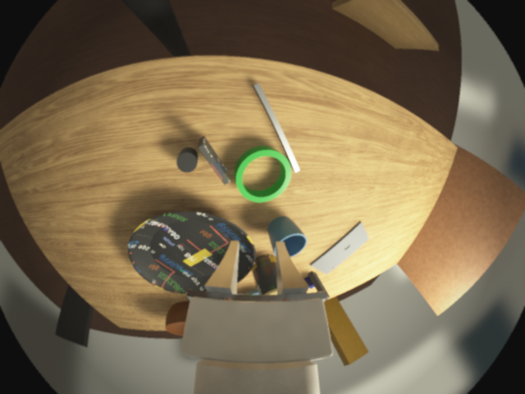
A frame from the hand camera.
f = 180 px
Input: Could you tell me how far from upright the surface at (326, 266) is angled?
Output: 90 deg.
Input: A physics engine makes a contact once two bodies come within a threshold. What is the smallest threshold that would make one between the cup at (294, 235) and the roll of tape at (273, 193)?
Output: 6.6 centimeters.
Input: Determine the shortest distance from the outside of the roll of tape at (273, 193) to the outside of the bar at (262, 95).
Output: 0.7 centimeters.
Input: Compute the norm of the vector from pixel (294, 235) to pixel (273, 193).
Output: 9.0 centimeters.
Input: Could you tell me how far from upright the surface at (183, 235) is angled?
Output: 90 deg.
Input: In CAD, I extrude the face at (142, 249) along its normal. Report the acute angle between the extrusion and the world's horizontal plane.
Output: 58 deg.
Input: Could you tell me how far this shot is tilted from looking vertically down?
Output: 36 deg.
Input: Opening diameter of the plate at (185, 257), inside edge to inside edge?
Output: 27.1 centimeters.
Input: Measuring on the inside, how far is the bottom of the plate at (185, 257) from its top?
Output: 3.0 centimeters.
